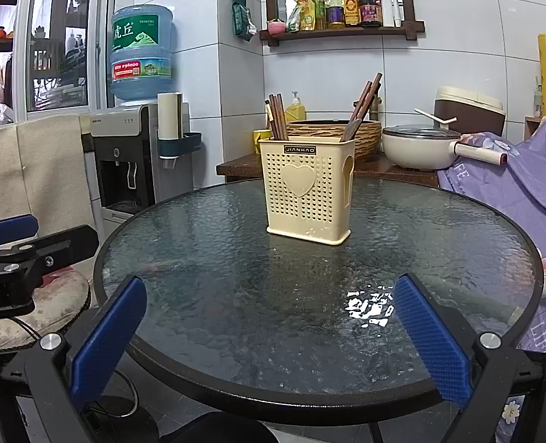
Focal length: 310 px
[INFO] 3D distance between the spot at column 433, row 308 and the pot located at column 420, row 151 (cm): 90.3
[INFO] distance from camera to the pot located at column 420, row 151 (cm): 86.2
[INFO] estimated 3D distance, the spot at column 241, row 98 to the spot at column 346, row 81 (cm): 48.9
